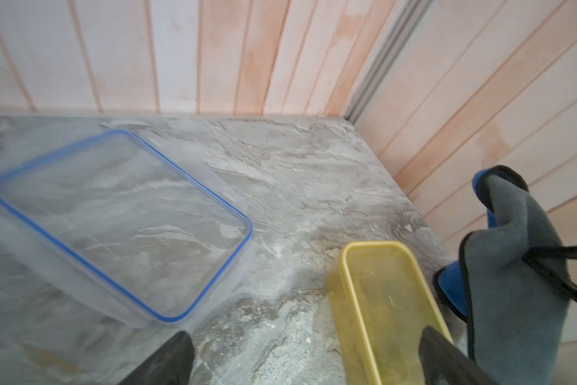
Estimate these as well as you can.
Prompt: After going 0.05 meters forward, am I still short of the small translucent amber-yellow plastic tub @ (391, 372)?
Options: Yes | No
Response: Yes

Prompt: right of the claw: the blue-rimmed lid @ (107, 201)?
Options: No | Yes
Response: No

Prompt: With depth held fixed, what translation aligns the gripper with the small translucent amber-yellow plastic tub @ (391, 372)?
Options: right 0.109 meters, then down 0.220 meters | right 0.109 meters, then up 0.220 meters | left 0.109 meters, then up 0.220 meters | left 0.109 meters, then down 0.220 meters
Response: right 0.109 meters, then down 0.220 meters

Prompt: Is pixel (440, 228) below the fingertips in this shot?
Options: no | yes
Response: no

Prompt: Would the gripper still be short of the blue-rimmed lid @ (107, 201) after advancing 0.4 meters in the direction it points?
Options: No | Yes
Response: No

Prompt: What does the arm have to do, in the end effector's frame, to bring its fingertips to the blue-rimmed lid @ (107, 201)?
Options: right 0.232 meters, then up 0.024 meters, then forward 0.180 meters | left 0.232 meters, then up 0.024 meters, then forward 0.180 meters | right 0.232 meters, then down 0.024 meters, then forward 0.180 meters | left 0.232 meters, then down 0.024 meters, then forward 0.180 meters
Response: left 0.232 meters, then down 0.024 meters, then forward 0.180 meters

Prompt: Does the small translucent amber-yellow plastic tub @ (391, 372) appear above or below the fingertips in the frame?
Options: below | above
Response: below

